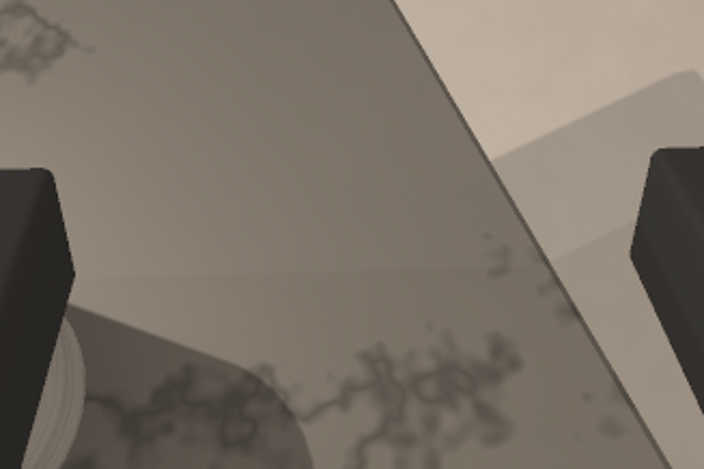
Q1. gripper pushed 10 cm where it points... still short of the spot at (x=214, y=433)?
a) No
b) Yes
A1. a

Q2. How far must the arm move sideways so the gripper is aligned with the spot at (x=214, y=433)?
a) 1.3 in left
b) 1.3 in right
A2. a

